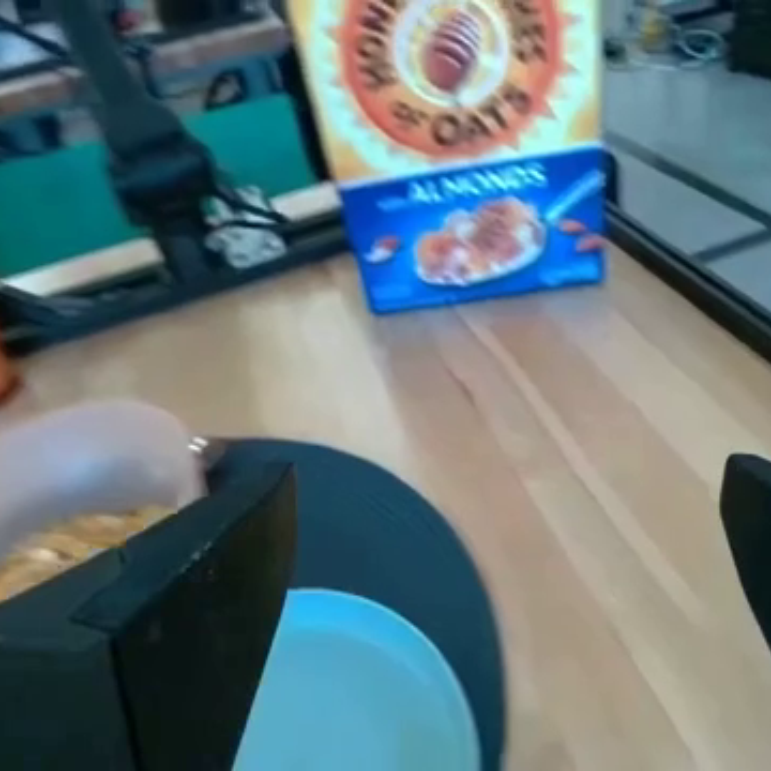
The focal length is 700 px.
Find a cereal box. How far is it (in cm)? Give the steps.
Location: (450, 82)
Edges: (329, 156), (599, 146)
Apparent size = √((599 - 329)² + (156 - 146)²) = 270 px
Physical size ≈ 19.8 cm
Distance from the camera = focal length × physical size / apparent size = 700 × 19.8 / 270 = 51.3 cm
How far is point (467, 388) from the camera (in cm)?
50.4
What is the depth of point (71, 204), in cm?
179.1
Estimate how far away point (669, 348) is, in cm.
50.0
